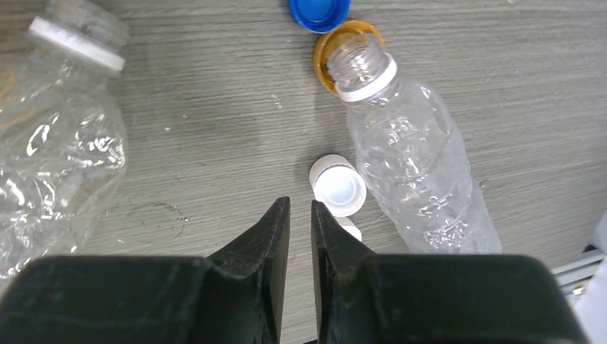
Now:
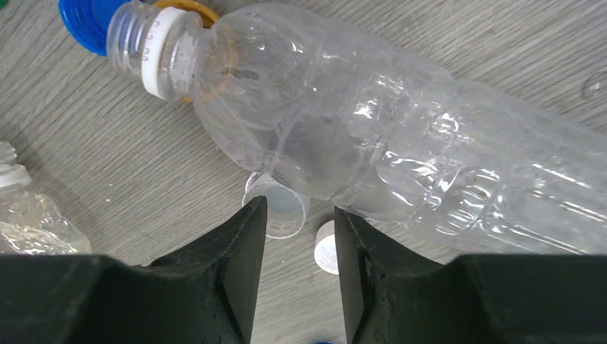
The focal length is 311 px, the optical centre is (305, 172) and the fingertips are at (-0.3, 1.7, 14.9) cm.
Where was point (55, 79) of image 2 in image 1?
[219, 3]
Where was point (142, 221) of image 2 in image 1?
[187, 163]
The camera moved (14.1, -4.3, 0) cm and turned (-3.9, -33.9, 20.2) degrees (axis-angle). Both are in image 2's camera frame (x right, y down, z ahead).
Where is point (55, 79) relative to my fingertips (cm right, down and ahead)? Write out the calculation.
Same point in image 1: (219, 3)
Lens distortion: small
Without the rotation = (219, 3) rotated by (3.9, 33.9, -20.2) degrees = (346, -10)
Parallax in x = 346 - 55 = 291 px
Pixels from centre = 346 - 305 = 41 px
Depth = (focal length * move right - pixels from centre * move ahead) / parallax = (311 * 14.1 - 41 * 0) / 291 = (4385.1 - 0) / 291 = 4385.1 / 291 = 15.1 cm
Right of the camera: about -12.3 cm
Down from the camera: about -4.6 cm
Offset = (right, down, depth) - fingertips = (-12.3, -4.6, 15.1) - (-0.3, 1.7, 14.9) = (-12.0, -6.3, 0.2) cm
Is that point where the fingertips would close? no
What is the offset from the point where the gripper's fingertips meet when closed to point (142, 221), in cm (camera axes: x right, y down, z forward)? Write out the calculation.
Same point in image 1: (187, 163)
Lens distortion: small
Without the rotation = (187, 163) rotated by (3.9, 33.9, -20.2) degrees = (374, 150)
Parallax in x = 374 - 142 = 232 px
Pixels from centre = 374 - 305 = 69 px
Depth = (focal length * move right - pixels from centre * move ahead) / parallax = (311 * 14.1 - 69 * 0) / 232 = (4385.1 - 0) / 232 = 4385.1 / 232 = 18.9 cm
Right of the camera = (x - centre x) * depth / focal length = (142 - 305) * 18.9 / 311 = -9.9 cm
Down from the camera = (y - centre y) * depth / focal length = (221 - 172) * 18.9 / 311 = 3.0 cm
Offset = (right, down, depth) - fingertips = (-9.9, 3.0, 18.9) - (-0.3, 1.7, 14.9) = (-9.6, 1.3, 4.0) cm
Is that point where the fingertips would close? no
